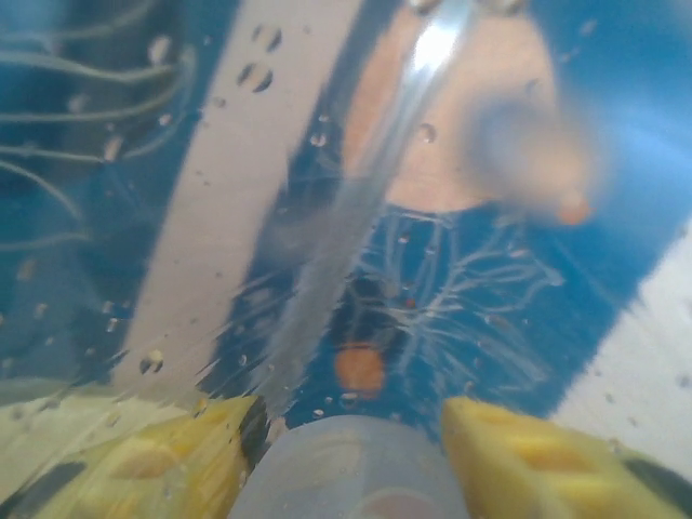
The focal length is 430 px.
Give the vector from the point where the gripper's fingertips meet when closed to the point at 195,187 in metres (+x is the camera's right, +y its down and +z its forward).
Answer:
(-0.101, -0.082, 0.185)

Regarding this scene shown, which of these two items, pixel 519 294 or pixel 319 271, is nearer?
pixel 519 294

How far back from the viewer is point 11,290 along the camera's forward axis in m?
0.210

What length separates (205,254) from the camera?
0.322 metres

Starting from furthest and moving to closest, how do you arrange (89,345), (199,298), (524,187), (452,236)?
(452,236)
(524,187)
(199,298)
(89,345)

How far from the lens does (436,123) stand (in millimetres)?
440

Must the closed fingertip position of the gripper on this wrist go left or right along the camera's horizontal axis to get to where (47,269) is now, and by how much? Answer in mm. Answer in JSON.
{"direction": "left", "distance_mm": 158}

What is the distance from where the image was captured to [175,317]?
0.327 metres

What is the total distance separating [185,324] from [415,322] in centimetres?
23.7

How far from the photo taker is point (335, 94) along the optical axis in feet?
1.174

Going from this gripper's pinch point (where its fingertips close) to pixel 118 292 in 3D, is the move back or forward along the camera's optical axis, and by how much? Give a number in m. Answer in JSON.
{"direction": "forward", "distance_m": 0.174}

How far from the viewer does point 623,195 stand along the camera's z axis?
1.215 feet

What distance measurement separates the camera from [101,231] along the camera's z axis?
23.6cm

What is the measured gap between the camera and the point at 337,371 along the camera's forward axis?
0.507 meters

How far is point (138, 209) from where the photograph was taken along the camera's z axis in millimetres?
250

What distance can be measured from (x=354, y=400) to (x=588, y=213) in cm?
31.8

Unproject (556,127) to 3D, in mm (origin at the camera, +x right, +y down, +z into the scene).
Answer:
(194, -122, 390)

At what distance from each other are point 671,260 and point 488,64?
24.2 cm

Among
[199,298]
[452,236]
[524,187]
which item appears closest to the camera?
[199,298]

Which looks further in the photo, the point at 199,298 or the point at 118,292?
the point at 199,298

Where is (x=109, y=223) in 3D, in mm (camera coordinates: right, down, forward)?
(-134, -20, 239)

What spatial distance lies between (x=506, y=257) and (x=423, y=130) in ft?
0.514

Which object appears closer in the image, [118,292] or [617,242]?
[118,292]

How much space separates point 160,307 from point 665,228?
0.414 m

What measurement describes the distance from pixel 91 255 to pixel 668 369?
449 millimetres

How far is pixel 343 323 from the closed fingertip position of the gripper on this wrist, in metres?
0.409

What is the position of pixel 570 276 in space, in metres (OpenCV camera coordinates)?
(0.207, 0.016, 0.392)
